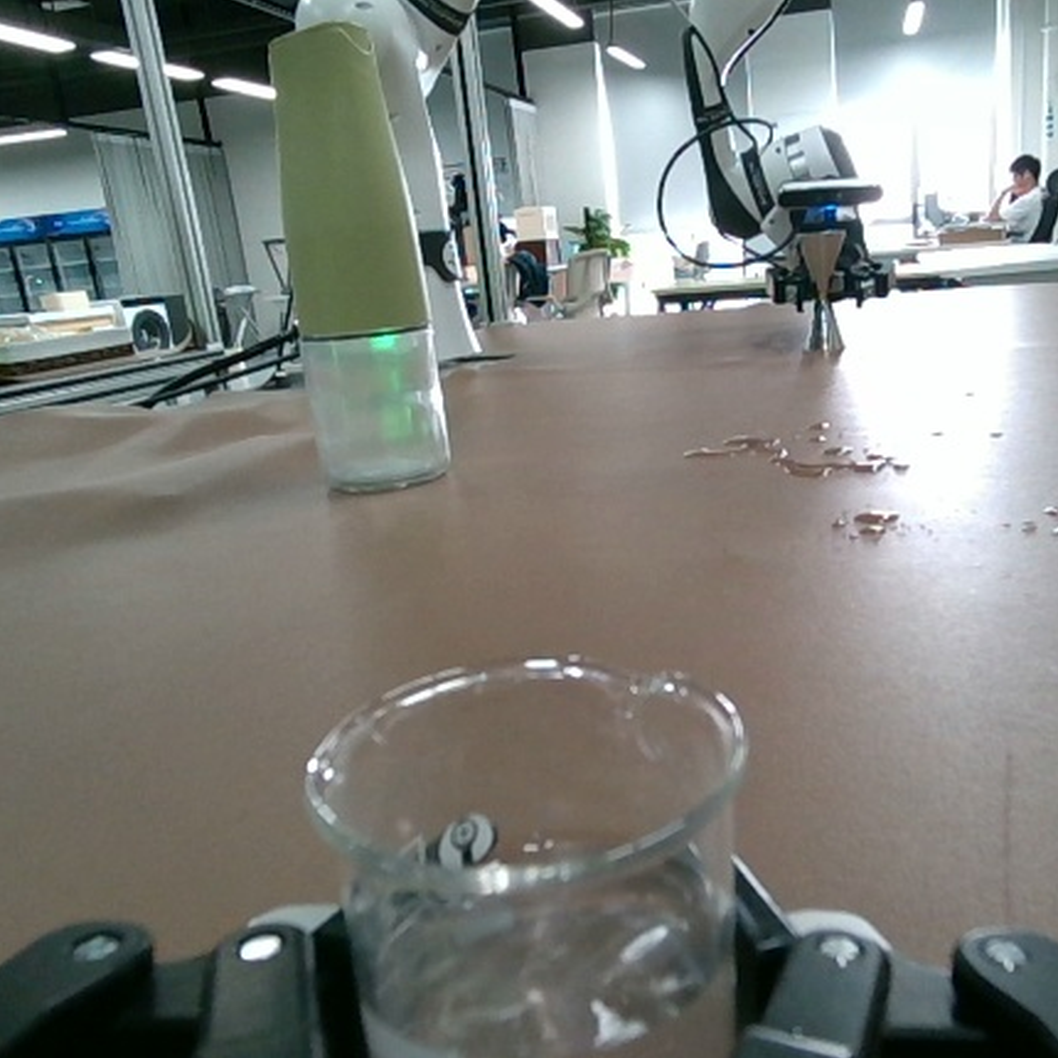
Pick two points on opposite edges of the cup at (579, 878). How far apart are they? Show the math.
Real size ~ 5.1 cm
Opposite edges: (348, 878), (731, 878)
Apparent size = 731 - 348 = 383 px
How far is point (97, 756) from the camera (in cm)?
24.5
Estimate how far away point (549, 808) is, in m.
0.165
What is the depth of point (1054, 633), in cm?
26.8
